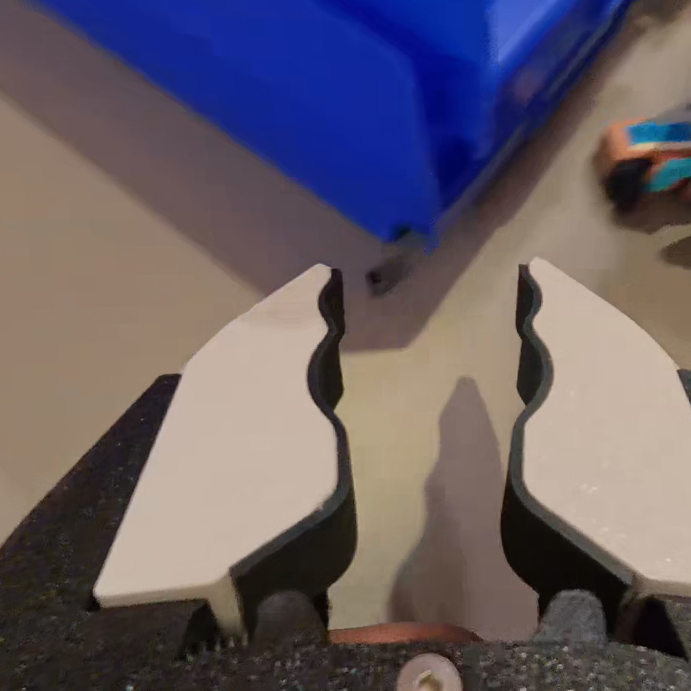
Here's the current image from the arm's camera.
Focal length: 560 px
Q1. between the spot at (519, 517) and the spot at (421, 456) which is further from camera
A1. spot at (421, 456)

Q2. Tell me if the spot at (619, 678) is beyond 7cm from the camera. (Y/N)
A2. N

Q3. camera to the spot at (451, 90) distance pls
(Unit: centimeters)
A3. 11.2

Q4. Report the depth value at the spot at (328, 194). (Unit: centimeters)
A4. 20.0

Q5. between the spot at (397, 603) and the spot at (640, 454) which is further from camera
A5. spot at (397, 603)

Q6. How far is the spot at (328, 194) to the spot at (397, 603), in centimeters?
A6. 13.5

